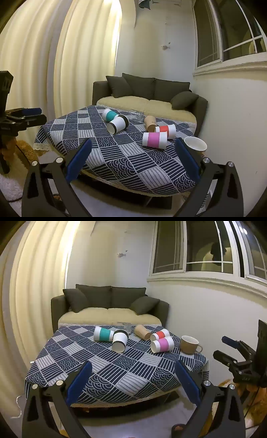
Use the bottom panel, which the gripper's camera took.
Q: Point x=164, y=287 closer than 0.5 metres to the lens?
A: nope
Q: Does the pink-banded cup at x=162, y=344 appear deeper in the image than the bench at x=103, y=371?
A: yep
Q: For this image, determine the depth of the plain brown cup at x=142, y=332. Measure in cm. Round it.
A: 56
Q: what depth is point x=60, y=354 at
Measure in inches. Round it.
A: 13
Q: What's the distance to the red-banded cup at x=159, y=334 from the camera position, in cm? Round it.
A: 53
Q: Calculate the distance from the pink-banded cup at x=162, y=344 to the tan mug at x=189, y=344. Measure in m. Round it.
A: 0.14
